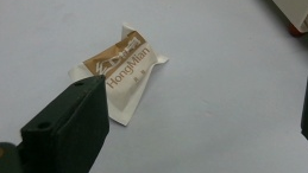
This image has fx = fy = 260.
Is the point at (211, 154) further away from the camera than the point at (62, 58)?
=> no
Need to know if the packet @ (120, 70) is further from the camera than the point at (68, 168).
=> yes
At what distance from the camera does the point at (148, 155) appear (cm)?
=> 15.8
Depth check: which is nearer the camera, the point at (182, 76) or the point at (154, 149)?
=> point at (154, 149)
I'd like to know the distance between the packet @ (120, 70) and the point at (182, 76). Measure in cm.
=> 4.6
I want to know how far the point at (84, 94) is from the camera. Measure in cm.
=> 8.4
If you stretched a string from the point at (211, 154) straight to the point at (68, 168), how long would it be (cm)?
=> 10.4
